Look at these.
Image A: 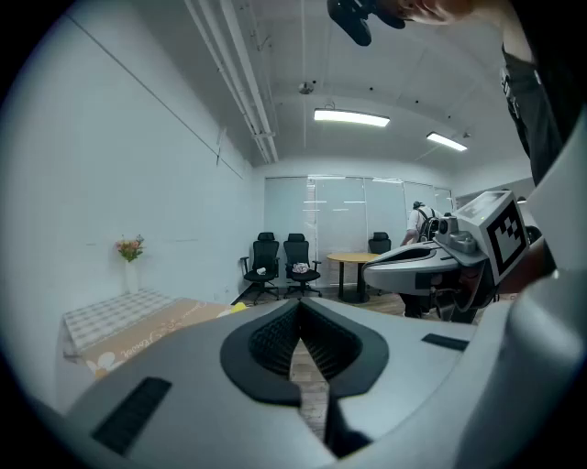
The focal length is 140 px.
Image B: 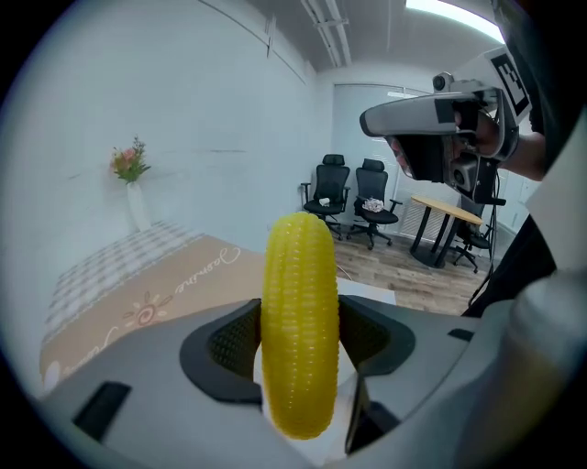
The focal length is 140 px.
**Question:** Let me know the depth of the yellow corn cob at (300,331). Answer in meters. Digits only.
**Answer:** 0.06

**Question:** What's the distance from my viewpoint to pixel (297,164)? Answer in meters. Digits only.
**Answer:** 1.74

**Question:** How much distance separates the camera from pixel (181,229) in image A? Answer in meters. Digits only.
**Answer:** 1.05

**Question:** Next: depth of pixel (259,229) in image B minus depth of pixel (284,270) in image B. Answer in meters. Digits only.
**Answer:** 1.27

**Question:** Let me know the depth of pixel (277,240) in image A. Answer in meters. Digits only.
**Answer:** 2.99

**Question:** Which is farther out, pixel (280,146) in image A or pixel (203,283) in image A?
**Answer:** pixel (280,146) in image A

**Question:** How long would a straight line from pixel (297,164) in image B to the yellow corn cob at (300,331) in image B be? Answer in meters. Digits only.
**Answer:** 1.93

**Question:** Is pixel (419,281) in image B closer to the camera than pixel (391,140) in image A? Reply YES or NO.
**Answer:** YES

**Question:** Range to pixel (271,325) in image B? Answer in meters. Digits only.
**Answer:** 0.07

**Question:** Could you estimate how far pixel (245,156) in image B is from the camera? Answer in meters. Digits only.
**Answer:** 0.95

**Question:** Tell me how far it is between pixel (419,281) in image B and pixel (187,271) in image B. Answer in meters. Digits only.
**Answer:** 1.96

